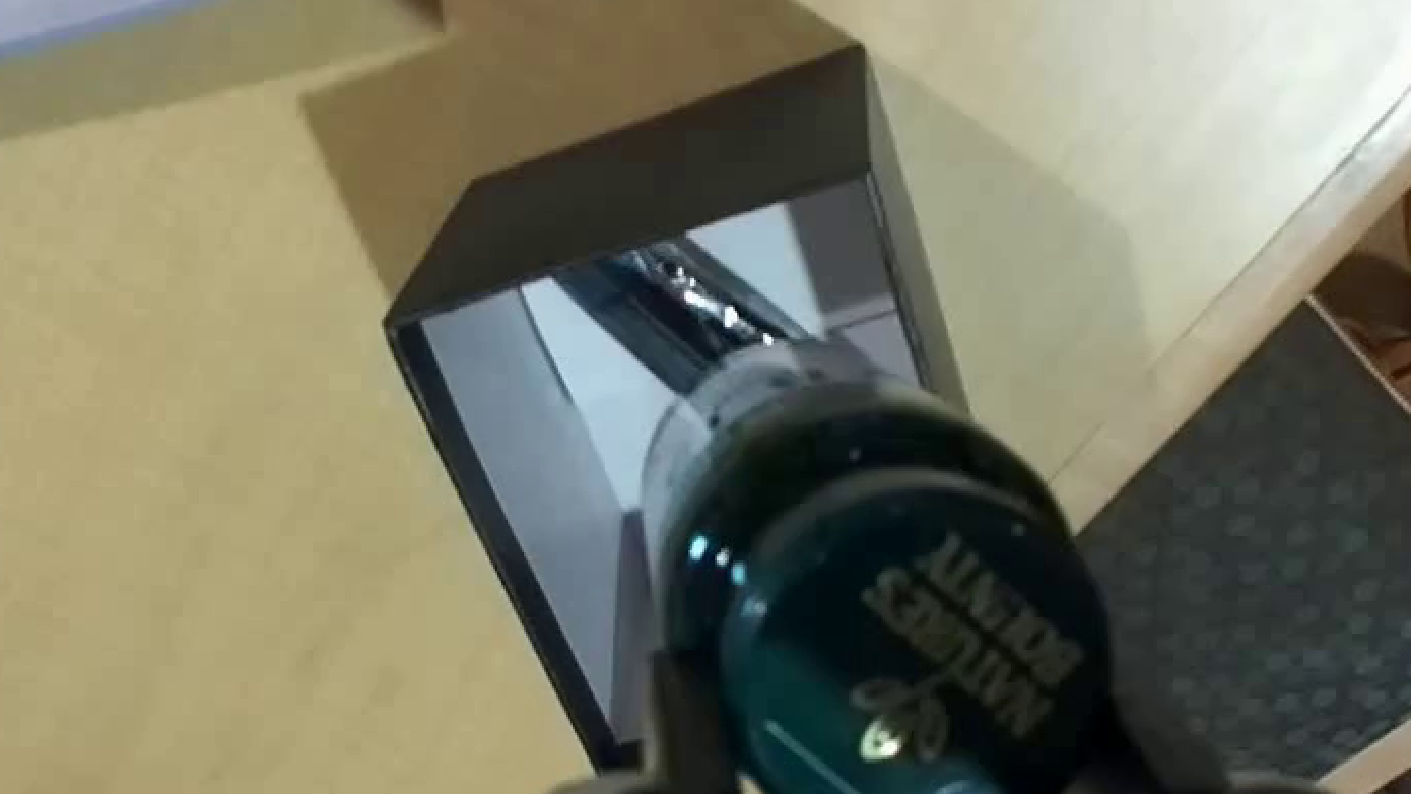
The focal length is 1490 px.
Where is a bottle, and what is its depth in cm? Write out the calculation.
Pixel: (878, 598)
Opposite edges: (718, 690), (1042, 484)
Apparent span = √((1042 − 718)² + (690 − 484)²) = 384 px
Real span ≈ 4.1 cm
Distance from the camera = focal length × real span / apparent span = 1490 × 4.1 / 384 = 15.9 cm
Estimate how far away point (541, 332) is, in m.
0.46
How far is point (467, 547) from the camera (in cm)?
51.7
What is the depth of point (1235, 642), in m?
0.85
